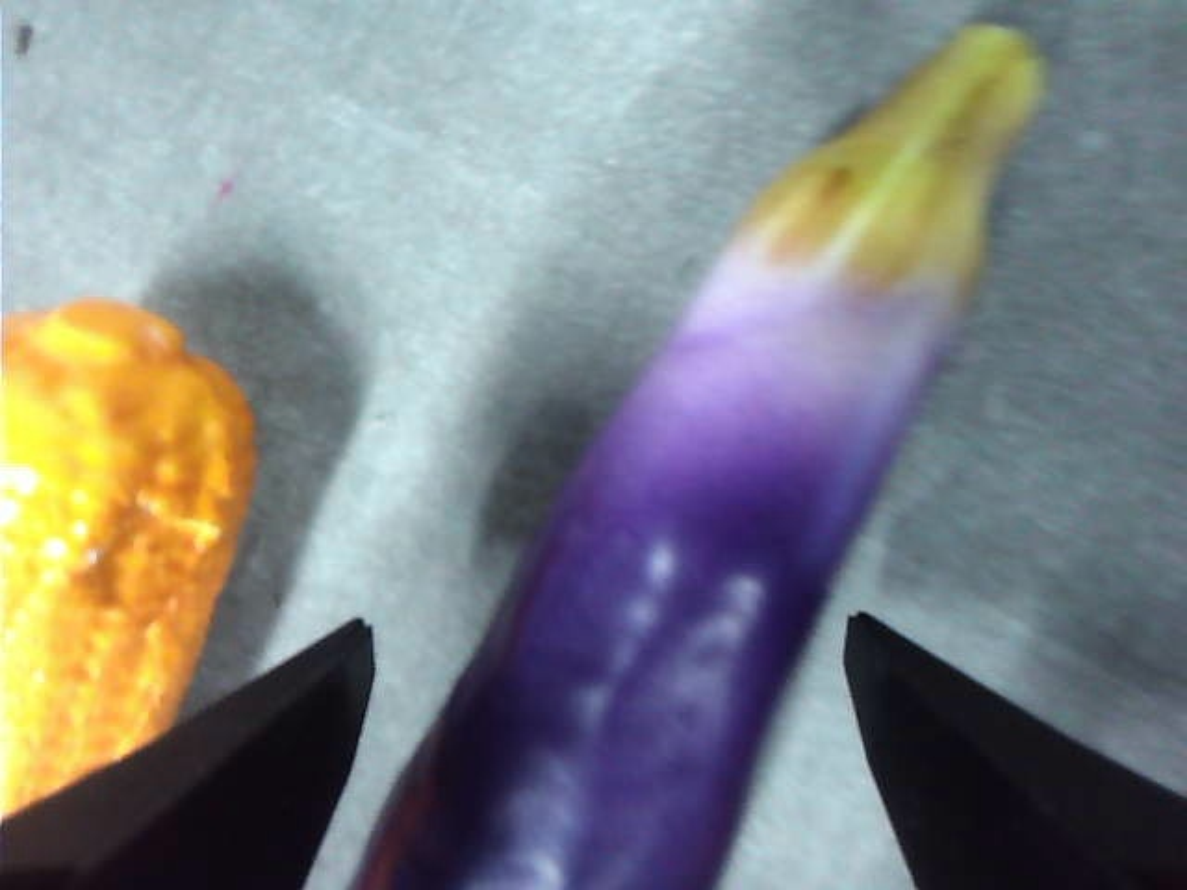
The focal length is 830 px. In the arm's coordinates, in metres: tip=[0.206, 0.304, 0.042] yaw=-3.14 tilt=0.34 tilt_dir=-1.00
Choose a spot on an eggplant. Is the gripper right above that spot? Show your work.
Eggplant: at (687, 612)
Where the gripper would land: (614, 643)
Offset right in the picture ~ 0.012 m
Offset up in the picture ~ 0.011 m
Picture right, in the arm's axes = (cos(yaw), sin(yaw)) = (cos(-3.14), sin(-3.14)) = (-1.000, -0.002)
Picture up, in the arm's axes = (-sin(yaw), cos(yaw)) = (0.002, -1.000)
Move = offset right * picture right + offset up * picture up = 0.012 * (-1.000, -0.002) + 0.011 * (0.002, -1.000) = (-0.012, -0.011) m
Target = tip + move = (0.206, 0.304) + (-0.012, -0.011) = (0.194, 0.293) m
Length of the move = sqrt((-0.012)**2 + (-0.011)**2) = 0.016 m
Lined up (within 0.02 m)? 0.016 < 0.02, so yes
